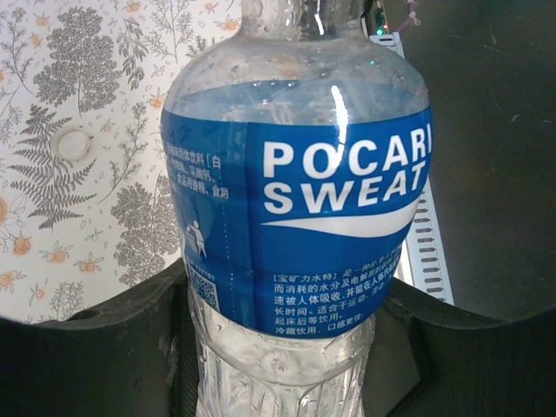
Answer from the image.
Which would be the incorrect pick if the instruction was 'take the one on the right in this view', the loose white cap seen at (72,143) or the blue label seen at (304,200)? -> the loose white cap
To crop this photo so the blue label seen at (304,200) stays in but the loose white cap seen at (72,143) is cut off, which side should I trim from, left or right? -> left
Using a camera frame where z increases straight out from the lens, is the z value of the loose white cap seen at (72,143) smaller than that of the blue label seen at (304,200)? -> no
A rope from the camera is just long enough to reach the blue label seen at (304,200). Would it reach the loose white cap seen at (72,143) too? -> no
